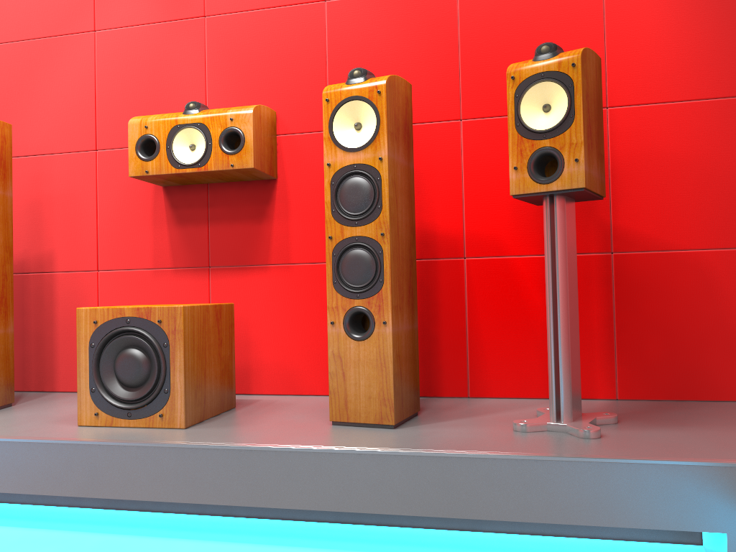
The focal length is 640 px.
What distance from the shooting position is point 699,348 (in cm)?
211

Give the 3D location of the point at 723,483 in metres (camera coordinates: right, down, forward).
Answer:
(0.76, 0.45, 1.37)

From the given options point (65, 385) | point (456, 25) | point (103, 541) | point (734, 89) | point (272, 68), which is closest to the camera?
point (103, 541)

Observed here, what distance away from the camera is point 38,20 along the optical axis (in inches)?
107

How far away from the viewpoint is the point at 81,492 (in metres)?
1.72

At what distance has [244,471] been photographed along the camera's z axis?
63.8 inches

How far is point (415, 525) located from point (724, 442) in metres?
0.80

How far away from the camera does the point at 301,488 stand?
1.59 meters

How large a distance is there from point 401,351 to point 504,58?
3.76ft

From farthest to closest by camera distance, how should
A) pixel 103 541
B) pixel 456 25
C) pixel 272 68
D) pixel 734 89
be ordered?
pixel 272 68, pixel 456 25, pixel 734 89, pixel 103 541

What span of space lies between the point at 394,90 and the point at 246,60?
89 cm

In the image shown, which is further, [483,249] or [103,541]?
[483,249]

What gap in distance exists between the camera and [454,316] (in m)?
2.29

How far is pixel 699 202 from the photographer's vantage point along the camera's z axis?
6.95 feet

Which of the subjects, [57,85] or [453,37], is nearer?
[453,37]

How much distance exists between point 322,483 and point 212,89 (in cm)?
165

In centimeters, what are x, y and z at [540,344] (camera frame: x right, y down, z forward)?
(60, 24, 222)

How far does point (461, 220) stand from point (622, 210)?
1.79 ft

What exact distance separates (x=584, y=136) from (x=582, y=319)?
2.50 feet

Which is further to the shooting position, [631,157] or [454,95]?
[454,95]

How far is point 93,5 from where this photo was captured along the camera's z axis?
2.66m

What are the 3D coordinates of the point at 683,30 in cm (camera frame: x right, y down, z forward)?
(106, -82, 214)

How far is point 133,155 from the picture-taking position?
7.68ft
